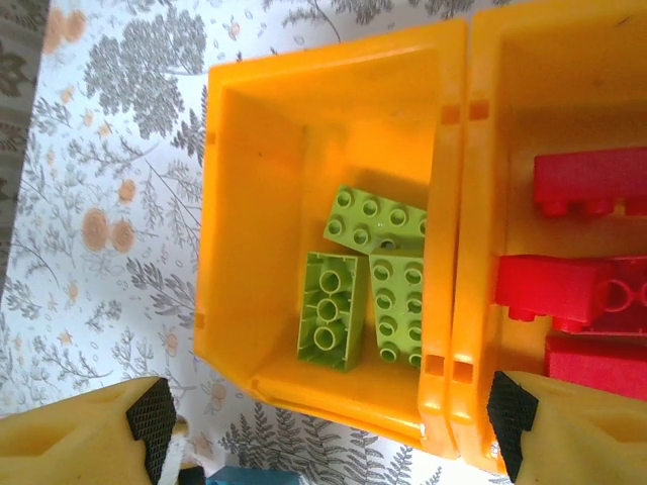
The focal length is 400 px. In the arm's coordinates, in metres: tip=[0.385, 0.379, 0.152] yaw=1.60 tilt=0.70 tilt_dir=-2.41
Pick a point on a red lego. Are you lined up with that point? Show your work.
Red lego: pixel (587, 181)
Going straight down, the gripper lands at: (448, 323)
Offset right in the picture ≈ 0.064 m
Offset up in the picture ≈ 0.062 m
Picture right, in the arm's axes = (cos(yaw), sin(yaw)) = (cos(1.60), sin(1.60)) = (-0.029, 1.000)
Picture up, in the arm's axes = (-sin(yaw), cos(yaw)) = (-1.000, -0.029)
Move = offset right × picture right + offset up × picture up = 0.064 × (-0.029, 1.000) + 0.062 × (-1.000, -0.029) = (-0.064, 0.062) m
Target = tip + move = (0.385, 0.379) + (-0.064, 0.062) = (0.321, 0.441) m
Length of the move = √((-0.064)² + 0.062²) = 0.089 m
Lined up (within 0.02 m)? 0.089 ≥ 0.02, so no
